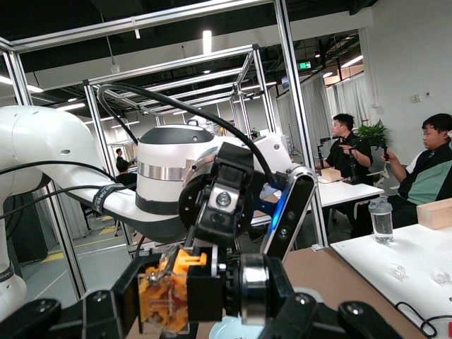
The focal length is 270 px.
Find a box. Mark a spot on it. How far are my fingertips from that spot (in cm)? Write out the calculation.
Where the fingertips would meet: pixel (209, 270), depth ≈ 16.4 cm
Box: pixel (433, 215), depth ≈ 124.2 cm
Ahead = object depth − fingertip depth = 124.2 − 16.4 = 107.8 cm
Right of the fingertips ≈ 95.7 cm
Down from the fingertips ≈ 14.3 cm
Straight-line distance = √(ahead² + right² + down²) = √(107.8² + 95.7² + 14.3²) = 144.9 cm
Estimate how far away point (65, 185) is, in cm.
43.2
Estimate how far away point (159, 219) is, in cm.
36.4
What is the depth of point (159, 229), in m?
0.37
